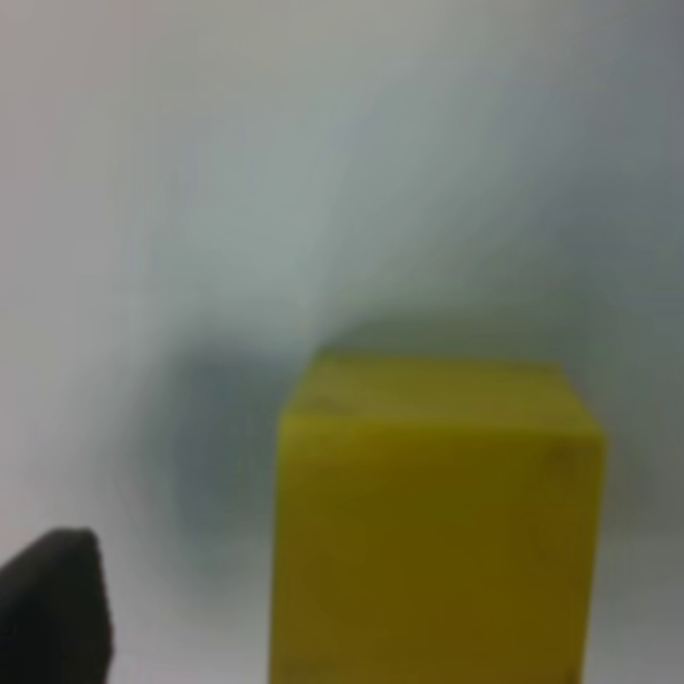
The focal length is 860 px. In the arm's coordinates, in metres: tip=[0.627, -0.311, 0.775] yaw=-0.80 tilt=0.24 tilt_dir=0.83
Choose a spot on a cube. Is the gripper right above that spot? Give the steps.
Cube: at (436, 520)
Spot straight below the gripper: (410, 567)
Gap right in the picture ≈ 0.003 m
Gap up in the picture ≈ 0.010 m
Picture right, in the arm's axes = (cos(yaw), sin(yaw)) = (cos(-0.80), sin(-0.80)) = (0.697, -0.717)
Picture up, in the arm's axes = (-sin(yaw), cos(yaw)) = (0.717, 0.697)
Move = gap right · picture right + gap up · picture up = 0.003 · (0.697, -0.717) + 0.010 · (0.717, 0.697) = (0.009, 0.005) m
New position = tip + move = (0.627, -0.311) + (0.009, 0.005) = (0.636, -0.306) m
Distance to move = √(0.009² + 0.005²) = 0.010 m
Lined up (within 0.02 m)? 0.010 < 0.02, so yes
